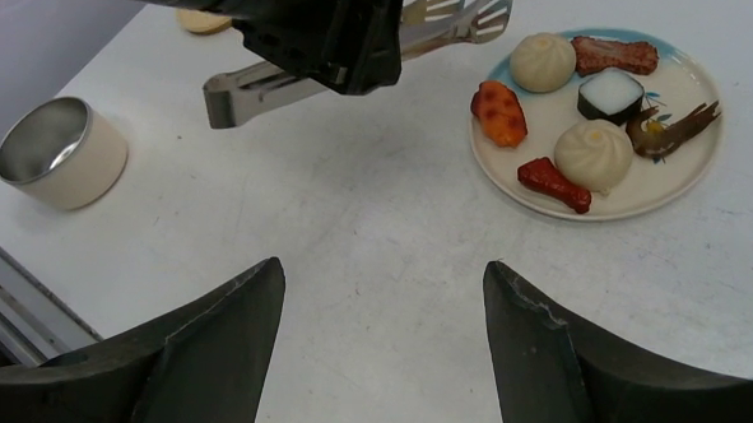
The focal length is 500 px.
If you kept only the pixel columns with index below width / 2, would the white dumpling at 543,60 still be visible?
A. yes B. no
B

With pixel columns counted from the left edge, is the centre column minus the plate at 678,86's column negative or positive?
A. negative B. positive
A

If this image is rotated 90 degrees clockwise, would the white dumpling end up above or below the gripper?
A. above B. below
B

